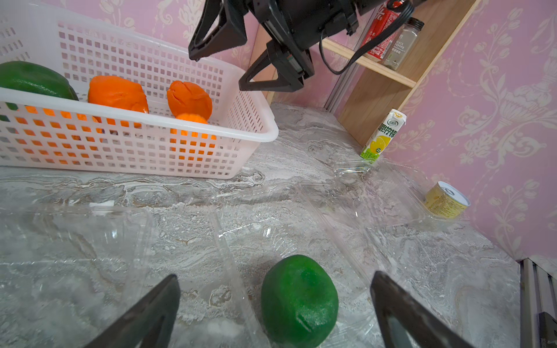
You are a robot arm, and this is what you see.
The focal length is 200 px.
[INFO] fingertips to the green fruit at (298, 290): 8.7cm
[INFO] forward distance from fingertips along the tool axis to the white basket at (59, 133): 11.6cm
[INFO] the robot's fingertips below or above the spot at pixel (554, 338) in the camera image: above
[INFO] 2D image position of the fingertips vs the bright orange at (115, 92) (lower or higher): lower
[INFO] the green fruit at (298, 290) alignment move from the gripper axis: right by 1.9cm, then down by 7.3cm
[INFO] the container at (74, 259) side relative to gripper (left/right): left
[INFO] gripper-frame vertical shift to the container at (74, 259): down by 5.7cm
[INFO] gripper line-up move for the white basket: left by 20.5cm, then up by 3.5cm
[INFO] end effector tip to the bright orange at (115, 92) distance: 30.1cm
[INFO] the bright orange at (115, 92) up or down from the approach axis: up
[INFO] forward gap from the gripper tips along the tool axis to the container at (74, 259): 6.0cm
